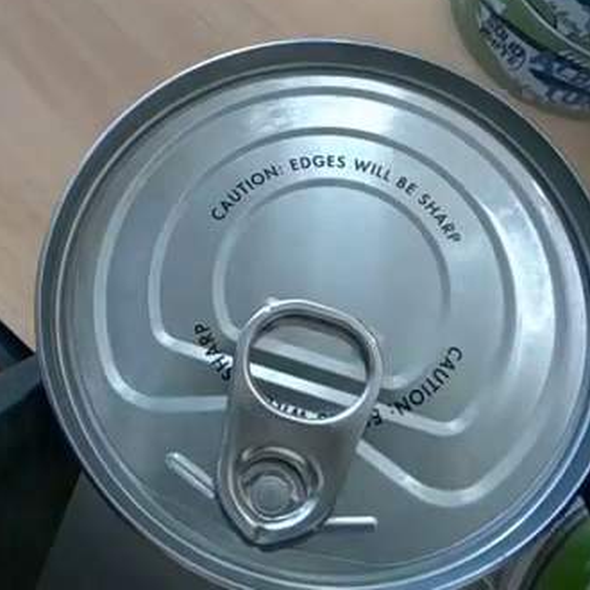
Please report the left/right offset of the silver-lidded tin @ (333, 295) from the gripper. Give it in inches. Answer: 0.1 left
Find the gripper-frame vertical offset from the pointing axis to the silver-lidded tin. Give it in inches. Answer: 0.9 up
